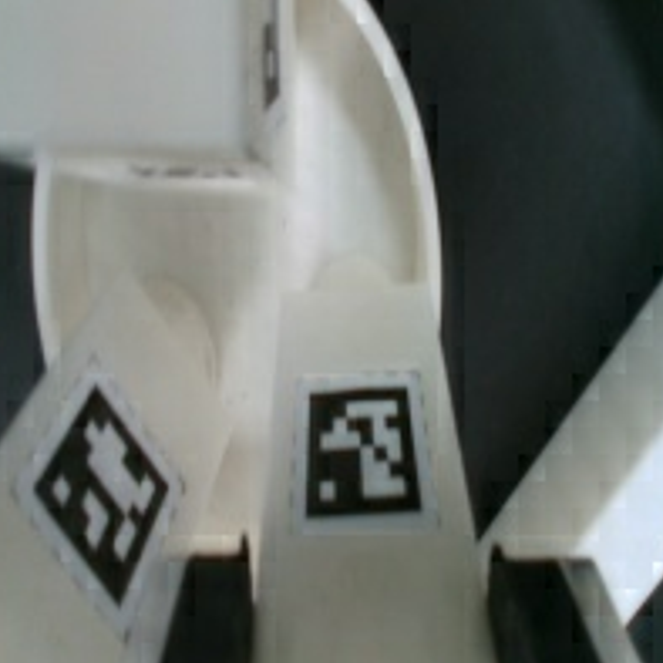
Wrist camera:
Question: Which is nearer to the camera, would you say: the surface at (604, 48) or the surface at (45, 462)?
Answer: the surface at (45, 462)

Question: Report the point-to-point distance between the surface at (644, 489) and the surface at (469, 415). Spell it out.
Answer: five centimetres

Question: Please tell me whether the surface at (321, 129) or the surface at (58, 425) is farther from the camera.
Answer: the surface at (321, 129)

Question: Judging from the image, how far is the surface at (58, 425) from the surface at (604, 48)? Spell it out.
Answer: fifteen centimetres

Question: Is it the surface at (469, 415) or the surface at (153, 449) that's farther from the camera?
Answer: the surface at (469, 415)

Question: what depth is the surface at (644, 489) at
Spell it out.
Answer: thirteen centimetres

